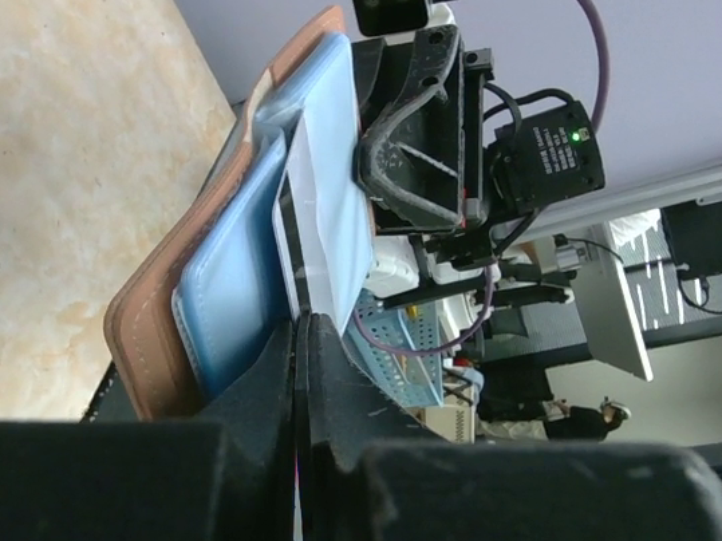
(1) Need depth of the surface at (322,121) from the camera. Tell me briefly.
Solution: 175 millimeters or so.
(2) How far is the surface at (81,330) from the surface at (322,121)? Tell me briefly.
Solution: It's about 258 millimeters.
(3) distance from camera to the surface at (721,342)? Tell me briefly.
Solution: Its depth is about 4397 millimeters.
